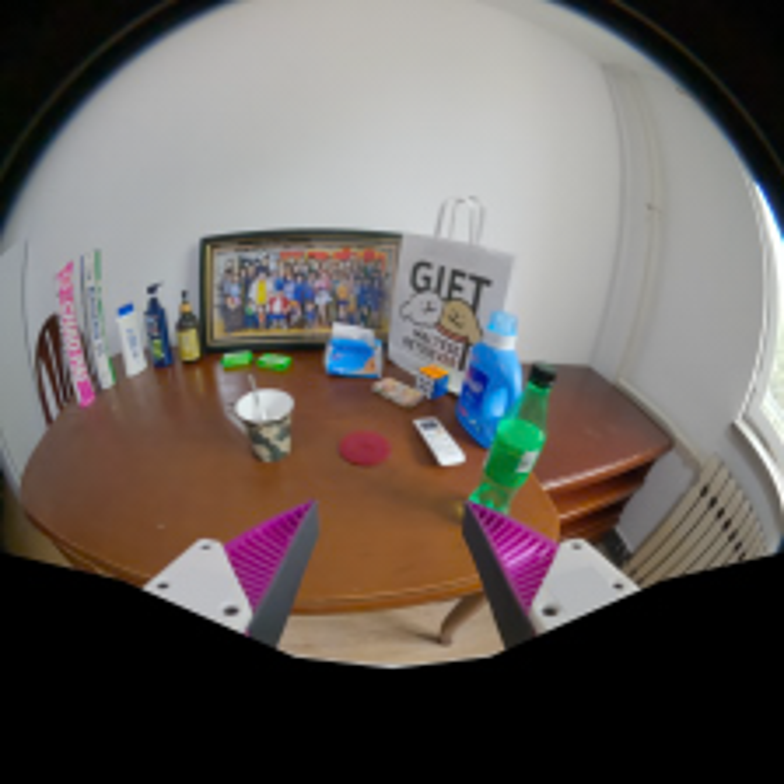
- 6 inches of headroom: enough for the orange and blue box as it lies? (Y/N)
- Y.
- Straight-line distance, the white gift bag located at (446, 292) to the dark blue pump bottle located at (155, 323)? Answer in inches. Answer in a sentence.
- The vector from the white gift bag located at (446, 292) to the dark blue pump bottle located at (155, 323) has a length of 30.5 inches.
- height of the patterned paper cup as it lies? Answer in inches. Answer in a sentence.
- In this pose, the height of the patterned paper cup is 3.7 inches.
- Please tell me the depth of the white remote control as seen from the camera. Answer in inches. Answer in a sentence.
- The camera is separated from the white remote control by 20.8 inches.
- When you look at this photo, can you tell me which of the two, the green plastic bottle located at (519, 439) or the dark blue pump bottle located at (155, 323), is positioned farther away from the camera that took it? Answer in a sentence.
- Between the green plastic bottle located at (519, 439) and the dark blue pump bottle located at (155, 323), the greater distance from the camera belongs to the dark blue pump bottle.
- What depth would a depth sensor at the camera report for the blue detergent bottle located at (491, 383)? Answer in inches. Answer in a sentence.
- By my estimate, the blue detergent bottle located at (491, 383) is 21.0 inches from the camera.
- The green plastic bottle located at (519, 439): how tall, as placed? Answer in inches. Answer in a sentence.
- The green plastic bottle located at (519, 439) stands 9.5 inches high.
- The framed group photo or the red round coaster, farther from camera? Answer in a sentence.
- As for the framed group photo and the red round coaster, the farther away is the framed group photo.
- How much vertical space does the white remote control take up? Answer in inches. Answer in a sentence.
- As it sits, the white remote control is 1.0 inches tall.
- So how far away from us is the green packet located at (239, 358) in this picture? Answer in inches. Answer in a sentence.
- Along the camera's viewing axis, the green packet located at (239, 358) is 29.7 inches out.
